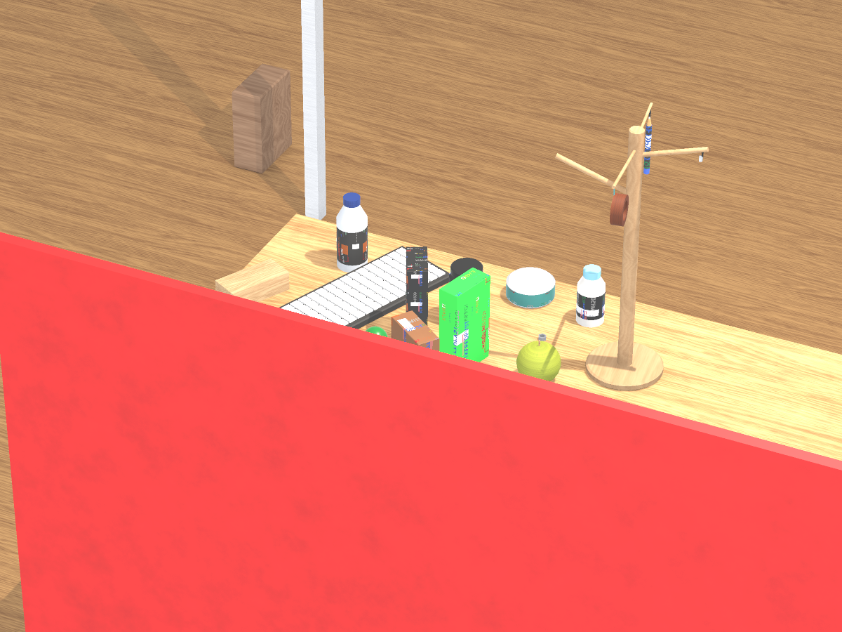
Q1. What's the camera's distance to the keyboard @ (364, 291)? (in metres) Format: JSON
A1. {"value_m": 5.10}

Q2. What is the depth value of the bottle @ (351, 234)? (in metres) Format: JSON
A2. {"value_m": 5.13}

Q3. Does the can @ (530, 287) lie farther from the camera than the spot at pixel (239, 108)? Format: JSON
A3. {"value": false}

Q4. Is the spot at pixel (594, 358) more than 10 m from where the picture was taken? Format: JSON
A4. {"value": false}

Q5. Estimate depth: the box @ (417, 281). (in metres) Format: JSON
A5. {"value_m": 4.91}

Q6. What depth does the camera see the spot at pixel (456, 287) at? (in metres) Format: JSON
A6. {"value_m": 4.84}

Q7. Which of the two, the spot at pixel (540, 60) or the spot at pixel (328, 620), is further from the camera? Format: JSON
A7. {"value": "spot at pixel (540, 60)"}

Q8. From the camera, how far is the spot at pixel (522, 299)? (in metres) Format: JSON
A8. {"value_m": 5.08}

